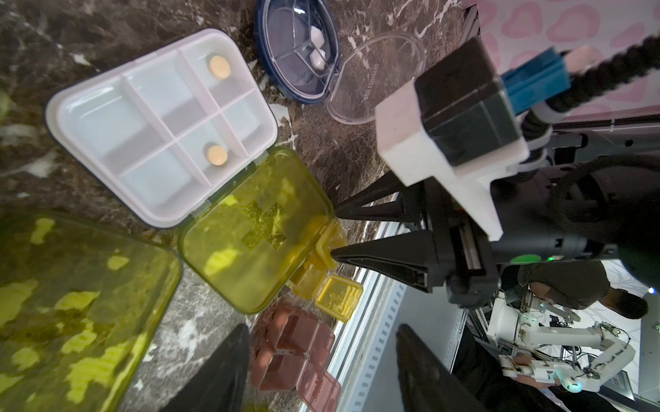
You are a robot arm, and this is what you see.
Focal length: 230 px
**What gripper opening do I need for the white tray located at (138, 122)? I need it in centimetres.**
Approx. 9.2 centimetres.

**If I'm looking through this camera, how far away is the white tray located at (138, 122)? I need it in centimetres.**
Approx. 10.5 centimetres.

